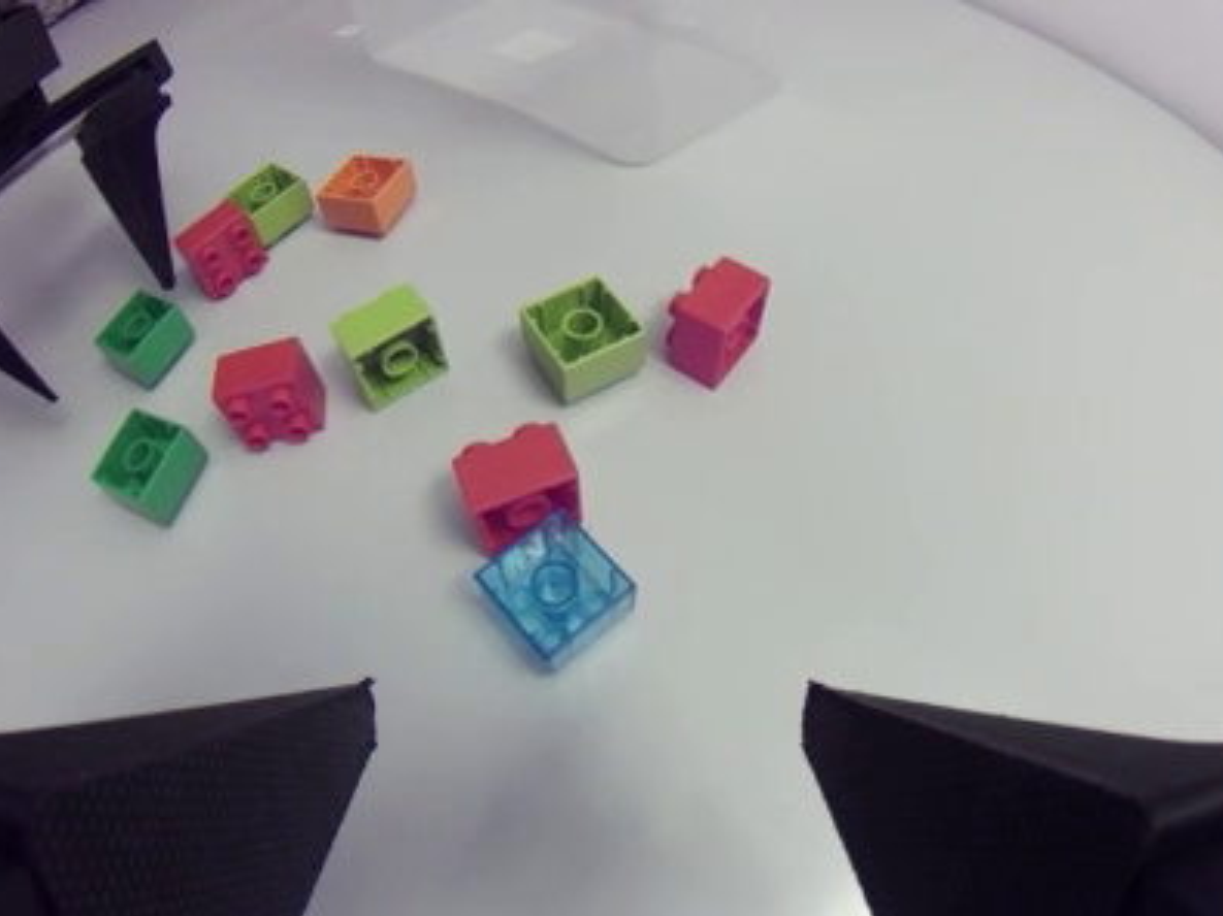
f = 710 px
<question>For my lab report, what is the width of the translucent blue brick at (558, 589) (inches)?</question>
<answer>1.2 in.</answer>
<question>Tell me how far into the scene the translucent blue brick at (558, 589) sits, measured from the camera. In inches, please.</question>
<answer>7.4 in.</answer>
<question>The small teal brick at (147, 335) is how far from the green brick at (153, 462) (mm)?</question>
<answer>71 mm.</answer>
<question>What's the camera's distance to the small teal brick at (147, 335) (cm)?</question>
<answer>24.1 cm.</answer>
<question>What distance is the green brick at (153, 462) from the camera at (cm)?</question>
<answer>21.1 cm.</answer>
